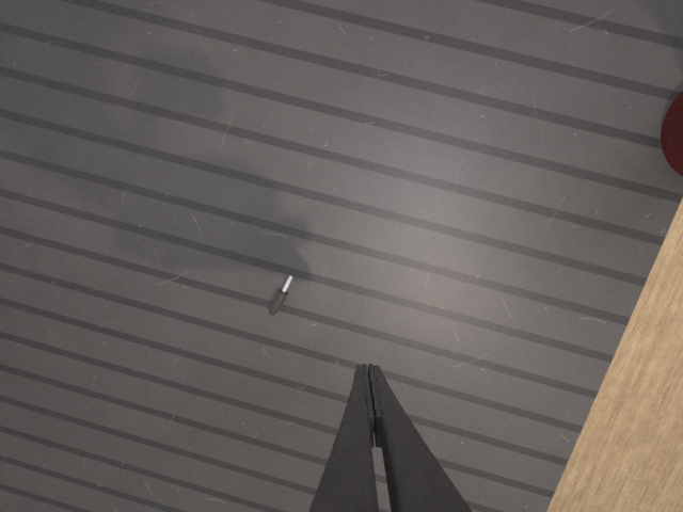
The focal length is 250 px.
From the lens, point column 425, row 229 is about 9.4 inches away.
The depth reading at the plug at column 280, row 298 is 9.6 inches.
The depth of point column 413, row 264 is 9.5 inches.
